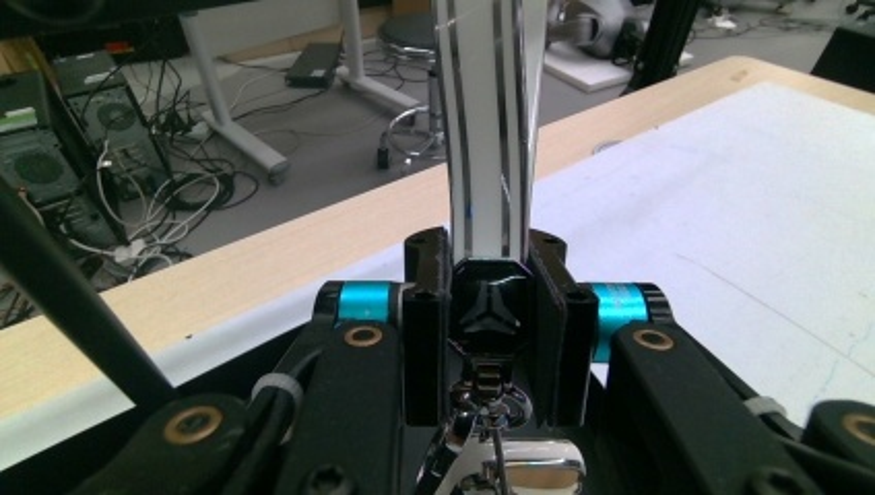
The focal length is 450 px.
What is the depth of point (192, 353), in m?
0.232
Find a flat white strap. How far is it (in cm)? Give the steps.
Position in the image: (494, 124)
Opposite edges: (446, 132), (537, 132)
Apparent size = 537 - 446 = 91 px
Real size: about 2.0 cm
Depth = focal length * real size / apparent size = 450 * 2.0 / 91 = 9.9 cm
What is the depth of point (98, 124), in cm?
123.9
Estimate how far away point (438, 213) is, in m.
0.343
